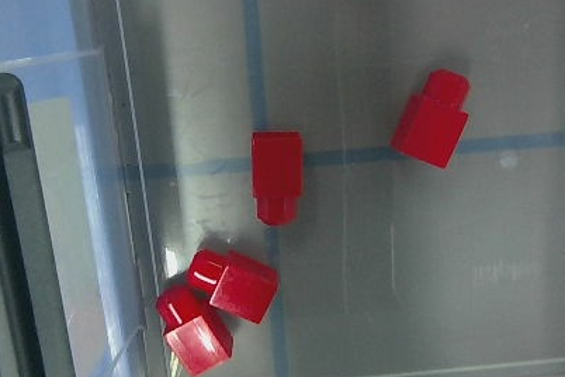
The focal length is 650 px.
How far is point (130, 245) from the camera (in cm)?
43.8
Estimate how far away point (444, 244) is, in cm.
44.5
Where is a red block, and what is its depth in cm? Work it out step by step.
Pixel: (241, 284)
Endpoints: (191, 264), (271, 299)
Size in pixels = √((271 - 191)² + (299 - 264)²) = 87 px
Actual size ≈ 5.5 cm
Distance = focal length · actual size / size in pixels = 650 · 5.5 / 87 = 41.1 cm
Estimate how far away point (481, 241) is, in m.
0.45
